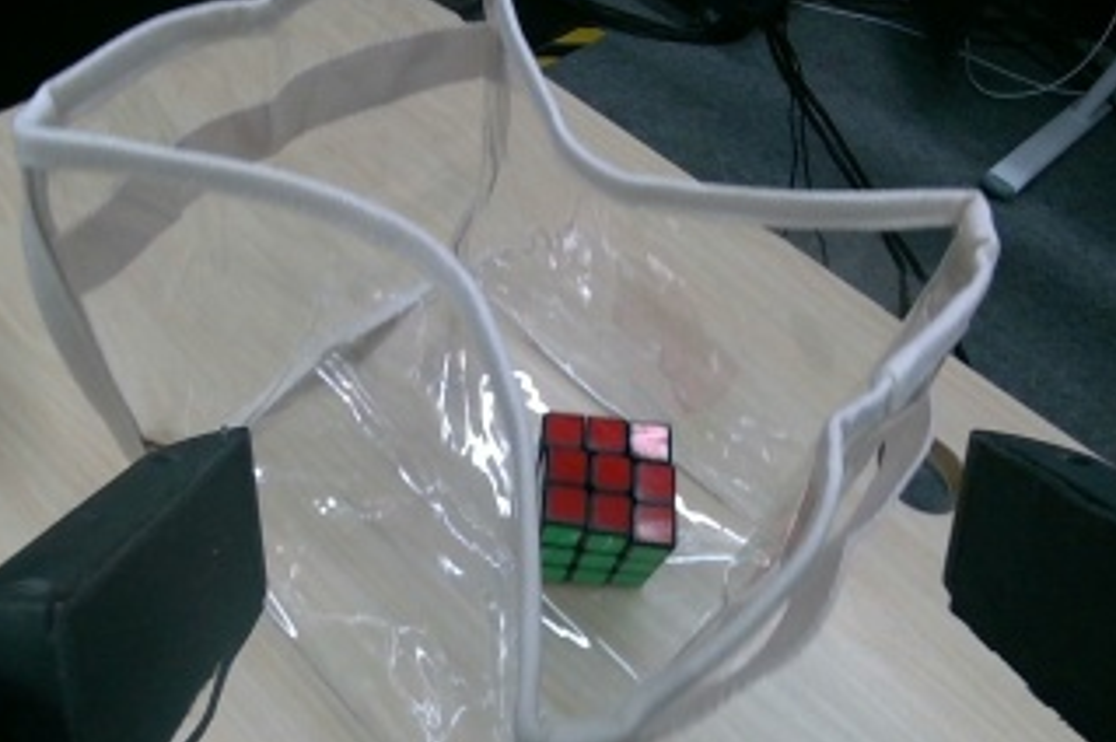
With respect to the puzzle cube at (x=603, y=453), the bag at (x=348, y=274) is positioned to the left in the frame.
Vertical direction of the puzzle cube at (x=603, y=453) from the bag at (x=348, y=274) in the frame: down
